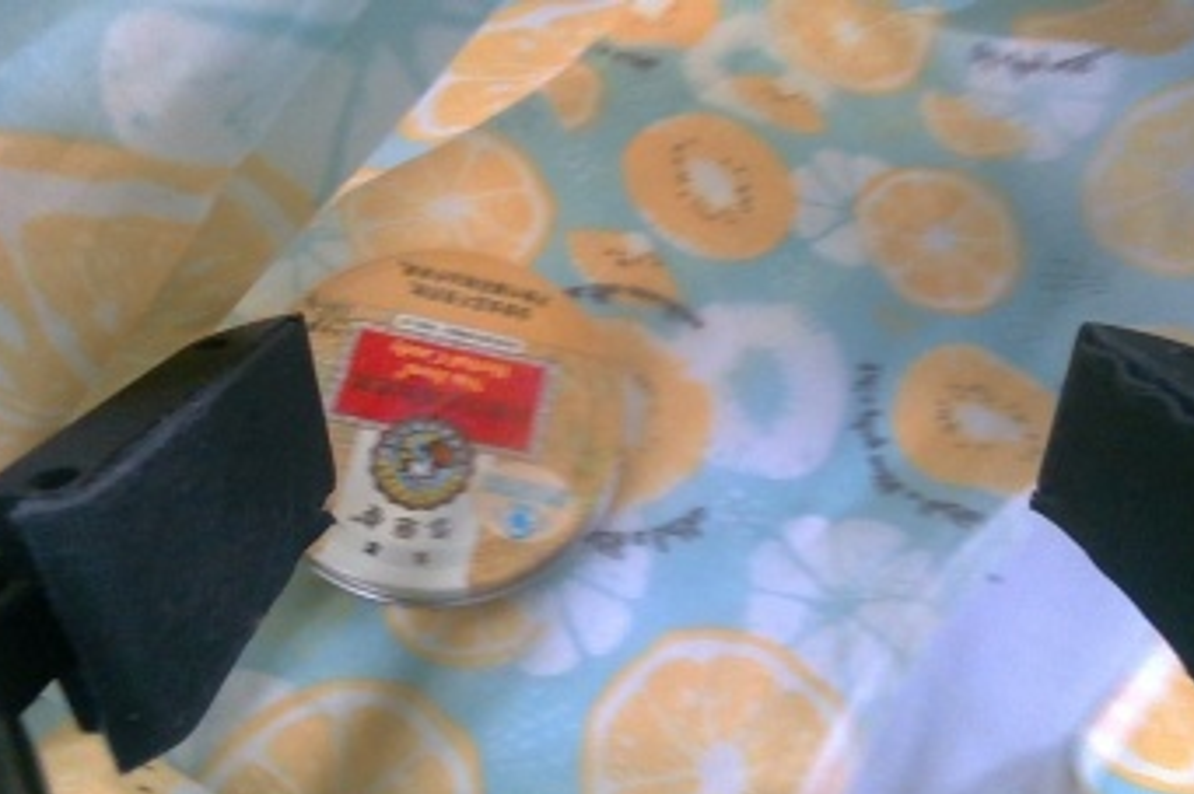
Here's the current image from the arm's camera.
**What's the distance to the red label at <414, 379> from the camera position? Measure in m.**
~0.142 m

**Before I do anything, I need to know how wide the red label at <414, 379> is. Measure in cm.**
~1.4 cm

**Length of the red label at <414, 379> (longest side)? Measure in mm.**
~36 mm

